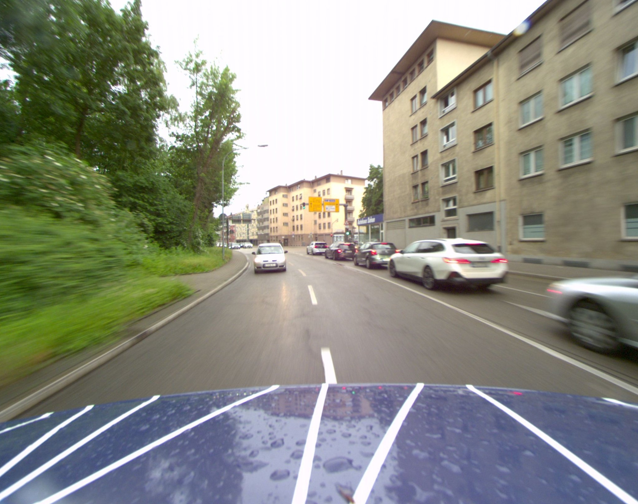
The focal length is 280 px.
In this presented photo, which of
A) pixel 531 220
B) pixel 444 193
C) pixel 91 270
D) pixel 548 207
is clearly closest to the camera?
pixel 91 270

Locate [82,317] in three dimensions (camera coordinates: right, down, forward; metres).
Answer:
(-3.83, 1.05, 4.73)

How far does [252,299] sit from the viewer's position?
27.9 feet

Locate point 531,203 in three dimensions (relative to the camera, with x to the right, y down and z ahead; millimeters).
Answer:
(11543, -2607, 14841)

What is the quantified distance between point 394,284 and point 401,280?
987mm

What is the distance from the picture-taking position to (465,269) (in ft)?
23.7

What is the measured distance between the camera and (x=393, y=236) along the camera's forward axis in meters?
30.5

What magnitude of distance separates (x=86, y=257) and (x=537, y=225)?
1883 centimetres

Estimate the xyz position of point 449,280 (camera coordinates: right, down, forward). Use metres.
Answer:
(3.43, 0.73, 7.27)

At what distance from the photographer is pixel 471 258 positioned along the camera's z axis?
23.5 feet

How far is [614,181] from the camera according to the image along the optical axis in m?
11.1

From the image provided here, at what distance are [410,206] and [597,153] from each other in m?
15.4

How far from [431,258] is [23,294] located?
343 inches

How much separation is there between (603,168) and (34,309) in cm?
1844

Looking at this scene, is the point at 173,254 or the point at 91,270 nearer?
the point at 91,270

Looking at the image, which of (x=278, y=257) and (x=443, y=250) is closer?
(x=443, y=250)

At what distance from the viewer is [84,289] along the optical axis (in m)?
5.80

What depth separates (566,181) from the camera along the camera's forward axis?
13.0m

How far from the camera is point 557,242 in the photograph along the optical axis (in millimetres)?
13597

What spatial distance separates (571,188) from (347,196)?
59964 millimetres

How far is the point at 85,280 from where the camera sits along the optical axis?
19.5ft

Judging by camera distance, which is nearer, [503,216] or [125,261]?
[125,261]

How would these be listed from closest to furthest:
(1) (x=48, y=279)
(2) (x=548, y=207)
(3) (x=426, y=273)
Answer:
(1) (x=48, y=279), (3) (x=426, y=273), (2) (x=548, y=207)
